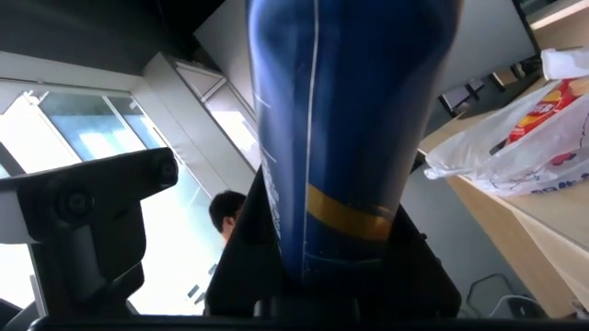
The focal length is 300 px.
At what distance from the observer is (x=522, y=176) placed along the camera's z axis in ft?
1.599

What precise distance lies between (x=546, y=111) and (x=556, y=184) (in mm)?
129

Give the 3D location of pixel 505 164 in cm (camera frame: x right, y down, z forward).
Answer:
(35.1, -0.5, 49.6)

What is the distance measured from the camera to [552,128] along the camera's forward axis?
17.54 inches

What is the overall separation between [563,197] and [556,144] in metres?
0.077

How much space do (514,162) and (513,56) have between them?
633 millimetres

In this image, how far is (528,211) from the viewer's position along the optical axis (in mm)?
466

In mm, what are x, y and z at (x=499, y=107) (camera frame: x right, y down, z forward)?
(685, -199, 997)

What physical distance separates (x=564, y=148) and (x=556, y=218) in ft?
0.349

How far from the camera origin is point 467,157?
2.179 ft

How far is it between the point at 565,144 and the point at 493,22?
69.0 centimetres

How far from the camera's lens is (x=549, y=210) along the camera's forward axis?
43.9cm

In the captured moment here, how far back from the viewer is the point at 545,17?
784 millimetres

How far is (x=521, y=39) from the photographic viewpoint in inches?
34.13

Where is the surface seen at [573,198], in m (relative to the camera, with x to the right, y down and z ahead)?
(0.398, 0.044, 0.427)

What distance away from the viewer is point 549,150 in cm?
45.1

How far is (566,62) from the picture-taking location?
0.458 meters
